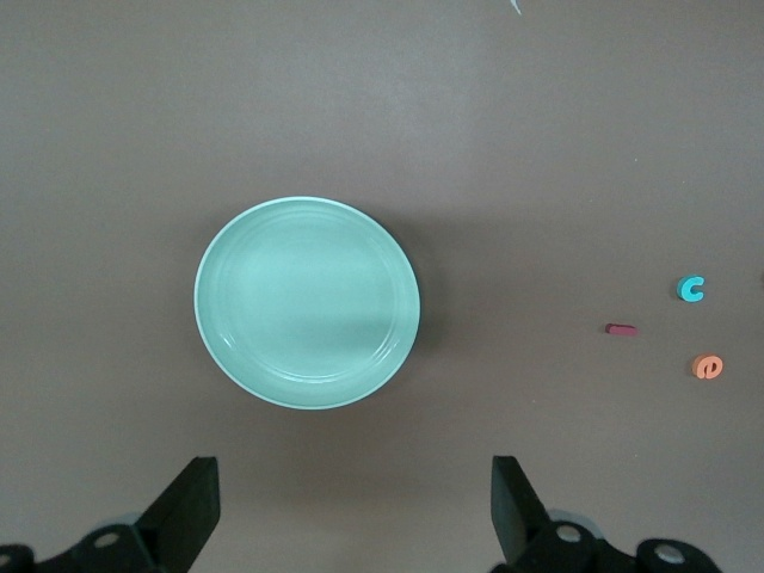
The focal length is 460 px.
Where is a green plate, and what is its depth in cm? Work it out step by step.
Position in the image: (306, 293)
Edge pixels: (228, 224), (385, 381)
Size in pixels = √((385 − 228)² + (381 − 224)²) = 222 px
Physical size ≈ 19.7 cm
Depth = focal length × physical size / size in pixels = 460 × 19.7 / 222 = 40.8 cm
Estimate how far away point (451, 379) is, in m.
0.459
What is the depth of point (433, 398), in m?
0.465
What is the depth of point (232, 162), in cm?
39.9
